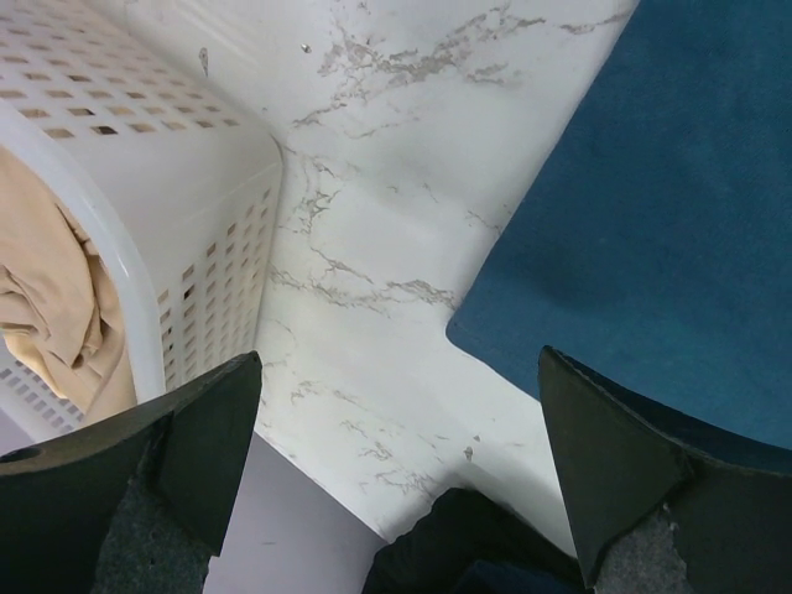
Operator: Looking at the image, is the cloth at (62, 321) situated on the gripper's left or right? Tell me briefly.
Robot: To center on the cloth at (62, 321), the arm must translate left.
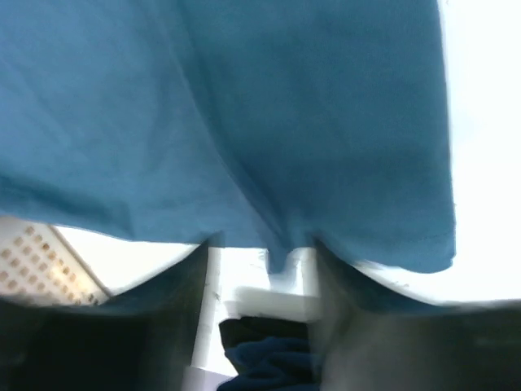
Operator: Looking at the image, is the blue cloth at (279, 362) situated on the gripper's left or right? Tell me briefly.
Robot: To center on the blue cloth at (279, 362), the arm must translate right.
